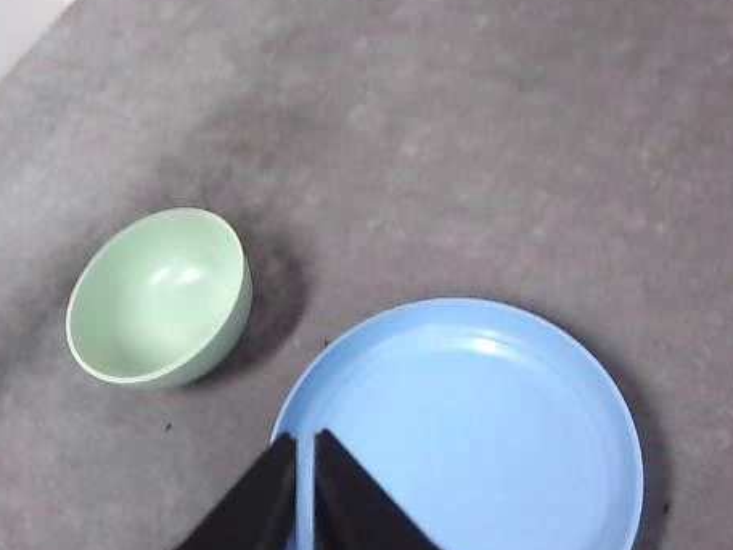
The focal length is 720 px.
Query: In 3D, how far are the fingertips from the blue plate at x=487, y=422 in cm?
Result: 30.9 cm
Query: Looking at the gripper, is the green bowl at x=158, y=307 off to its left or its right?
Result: Left
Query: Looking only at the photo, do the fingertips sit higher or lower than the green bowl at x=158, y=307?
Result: Lower
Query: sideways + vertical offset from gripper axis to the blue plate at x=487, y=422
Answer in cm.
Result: 10.4 cm right, then 15.0 cm down
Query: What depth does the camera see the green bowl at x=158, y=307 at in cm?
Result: 54.5 cm
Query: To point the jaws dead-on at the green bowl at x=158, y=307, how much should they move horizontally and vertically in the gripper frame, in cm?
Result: 10.8 cm left, then 14.3 cm down
